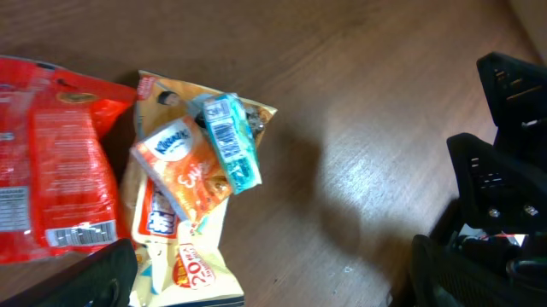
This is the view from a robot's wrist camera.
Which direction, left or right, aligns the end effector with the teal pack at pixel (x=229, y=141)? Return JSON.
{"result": "left"}
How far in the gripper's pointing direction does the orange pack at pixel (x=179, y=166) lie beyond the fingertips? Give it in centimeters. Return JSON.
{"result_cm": 11.2}
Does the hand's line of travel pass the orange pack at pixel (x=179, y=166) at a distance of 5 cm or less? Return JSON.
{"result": false}
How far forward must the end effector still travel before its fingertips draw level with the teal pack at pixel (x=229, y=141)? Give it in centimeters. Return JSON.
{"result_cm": 11.6}
